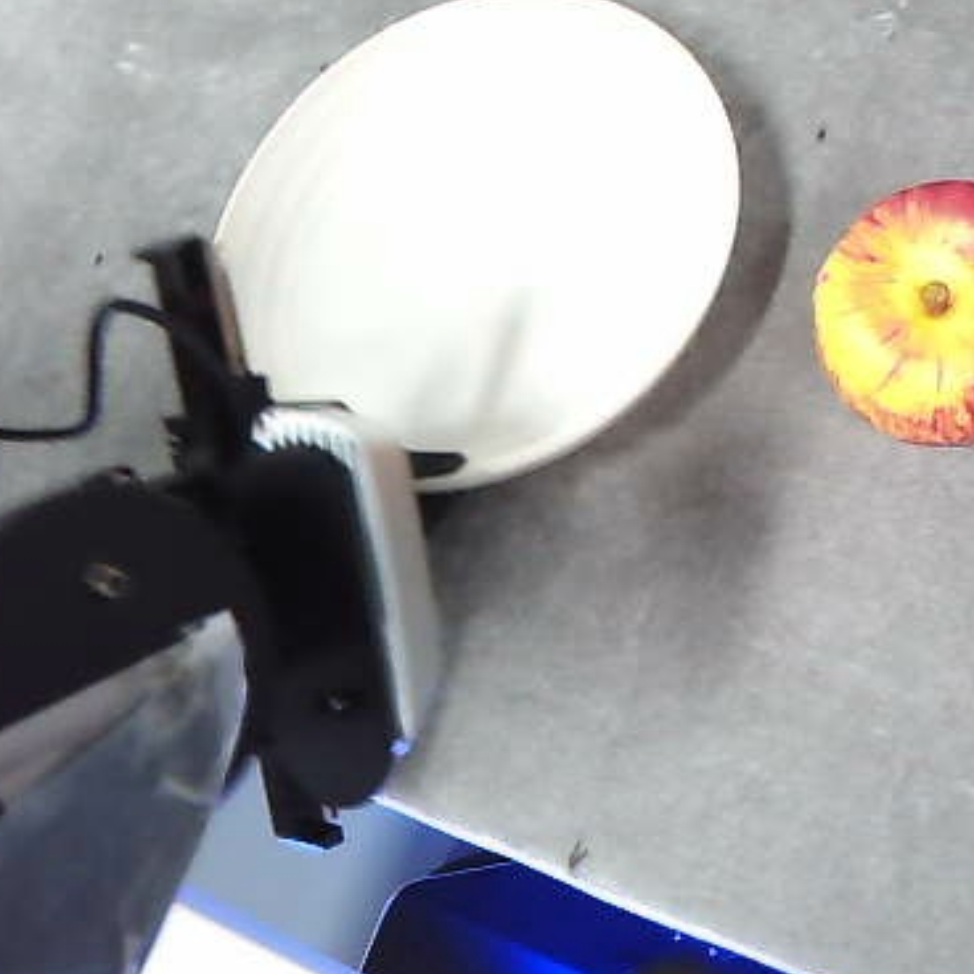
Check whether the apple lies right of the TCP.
yes
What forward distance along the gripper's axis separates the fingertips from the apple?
18.8 cm
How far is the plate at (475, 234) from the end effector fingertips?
33.0 cm
